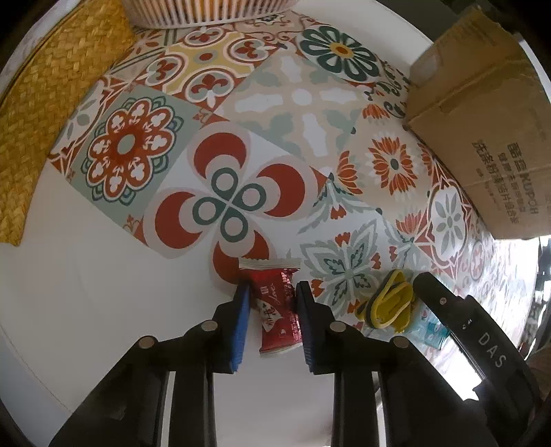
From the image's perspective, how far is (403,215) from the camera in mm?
150

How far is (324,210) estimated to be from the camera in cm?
13.9

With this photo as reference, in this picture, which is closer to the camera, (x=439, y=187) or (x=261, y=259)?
(x=261, y=259)

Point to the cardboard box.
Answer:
(496, 144)

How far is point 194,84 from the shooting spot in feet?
0.41

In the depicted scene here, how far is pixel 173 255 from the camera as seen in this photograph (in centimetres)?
12.2

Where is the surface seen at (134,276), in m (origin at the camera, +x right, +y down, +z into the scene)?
(-0.091, 0.028, 0.117)

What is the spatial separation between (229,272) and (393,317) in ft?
0.36

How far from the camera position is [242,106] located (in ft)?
0.43

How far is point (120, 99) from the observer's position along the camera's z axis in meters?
0.12

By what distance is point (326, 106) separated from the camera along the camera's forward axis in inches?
5.61

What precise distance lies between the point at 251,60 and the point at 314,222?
14.8cm

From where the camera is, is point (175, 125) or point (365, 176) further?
point (365, 176)

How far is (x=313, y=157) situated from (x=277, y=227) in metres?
0.06

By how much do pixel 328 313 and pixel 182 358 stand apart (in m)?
0.07

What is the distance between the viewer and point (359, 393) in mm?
46

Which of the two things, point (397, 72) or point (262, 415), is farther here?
point (397, 72)

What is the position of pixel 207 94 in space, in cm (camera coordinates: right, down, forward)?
(-4.9, -10.4, 12.8)
